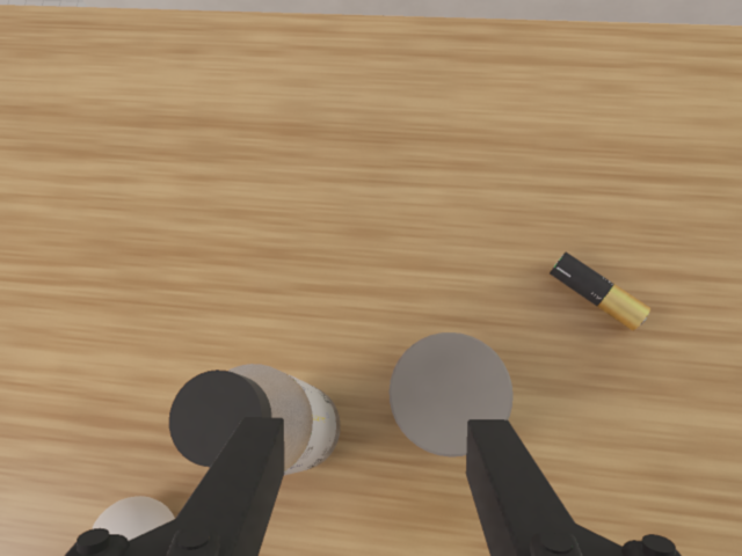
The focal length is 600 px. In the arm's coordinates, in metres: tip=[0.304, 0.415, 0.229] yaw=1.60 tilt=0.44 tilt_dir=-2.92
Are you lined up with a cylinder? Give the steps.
Cylinder: pixel (448, 390)
Going straight down, the gripper lands at: (404, 444)
Gap right in the image ≈ 0.021 m
Gap up in the image ≈ 0.022 m
Image right, in the arm's axes = (cos(yaw), sin(yaw)) = (cos(1.60), sin(1.60)) = (-0.029, 1.000)
Image up, in the arm's axes = (-sin(yaw), cos(yaw)) = (-1.000, -0.029)
Move = gap right × image right + gap up × image up = 0.021 × (-0.029, 1.000) + 0.022 × (-1.000, -0.029) = (-0.023, 0.020) m
Target = tip + move = (0.304, 0.415) + (-0.023, 0.020) = (0.281, 0.435) m
Length of the move = √((-0.023)² + 0.020²) = 0.030 m
Lined up (within 0.02 m)? 0.030 ≥ 0.02, so no
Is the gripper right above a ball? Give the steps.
Ball: pixel (133, 517)
Going straight down, the gripper lands at: (404, 444)
Gap right in the image ≈ -0.121 m
Gap up in the image ≈ -0.032 m
Image right, in the arm's axes = (cos(yaw), sin(yaw)) = (cos(1.60), sin(1.60)) = (-0.029, 1.000)
Image up, in the arm's axes = (-sin(yaw), cos(yaw)) = (-1.000, -0.029)
Move = gap right × image right + gap up × image up = -0.121 × (-0.029, 1.000) + (-0.032) × (-1.000, -0.029) = (0.036, -0.120) m
Target = tip + move = (0.304, 0.415) + (0.036, -0.120) = (0.340, 0.295) m
Length of the move = √(0.036² + (-0.120)²) = 0.125 m
Lined up (within 0.02 m)? 0.125 ≥ 0.02, so no
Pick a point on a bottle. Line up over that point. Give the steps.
Bottle: pixel (238, 397)
Going straight down, the gripper lands at: (404, 444)
Gap right in the image ≈ -0.048 m
Gap up in the image ≈ 0.014 m
Image right, in the arm's axes = (cos(yaw), sin(yaw)) = (cos(1.60), sin(1.60)) = (-0.029, 1.000)
Image up, in the arm's axes = (-sin(yaw), cos(yaw)) = (-1.000, -0.029)
Move = gap right × image right + gap up × image up = -0.048 × (-0.029, 1.000) + 0.014 × (-1.000, -0.029) = (-0.013, -0.048) m
Target = tip + move = (0.304, 0.415) + (-0.013, -0.048) = (0.291, 0.367) m
Length of the move = √((-0.013)² + (-0.048)²) = 0.050 m
Lined up already (within 0.02 m)? 0.050 ≥ 0.02, so no
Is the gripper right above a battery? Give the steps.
Battery: pixel (599, 291)
Going straight down, the gripper lands at: (404, 444)
Gap right in the image ≈ 0.098 m
Gap up in the image ≈ 0.075 m
Image right, in the arm's axes = (cos(yaw), sin(yaw)) = (cos(1.60), sin(1.60)) = (-0.029, 1.000)
Image up, in the arm's axes = (-sin(yaw), cos(yaw)) = (-1.000, -0.029)
Move = gap right × image right + gap up × image up = 0.098 × (-0.029, 1.000) + 0.075 × (-1.000, -0.029) = (-0.078, 0.096) m
Target = tip + move = (0.304, 0.415) + (-0.078, 0.096) = (0.226, 0.511) m
Length of the move = √((-0.078)² + 0.096²) = 0.124 m
Lined up (within 0.02 m)? 0.124 ≥ 0.02, so no
